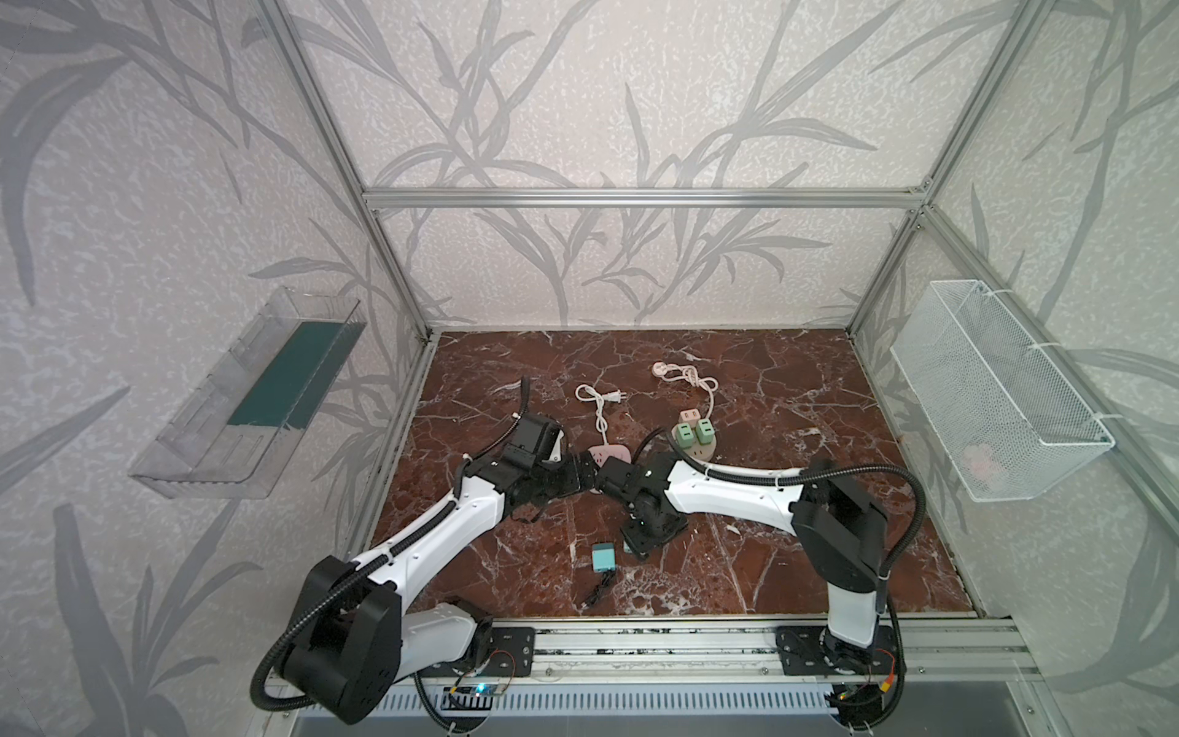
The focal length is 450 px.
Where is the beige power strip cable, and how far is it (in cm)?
(667, 371), 112.6 cm
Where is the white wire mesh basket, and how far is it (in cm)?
(1020, 442), 62.5 cm
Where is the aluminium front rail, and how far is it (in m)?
(945, 650), 0.769 m
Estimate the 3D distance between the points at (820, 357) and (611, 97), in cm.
79.4
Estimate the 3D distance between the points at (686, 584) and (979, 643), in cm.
50.1
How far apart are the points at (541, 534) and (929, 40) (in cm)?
112.1
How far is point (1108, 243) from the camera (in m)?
0.638
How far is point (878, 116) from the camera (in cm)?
87.0
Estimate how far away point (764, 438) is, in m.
1.026
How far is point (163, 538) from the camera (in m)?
0.571
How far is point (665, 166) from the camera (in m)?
0.945
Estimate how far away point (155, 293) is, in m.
0.559
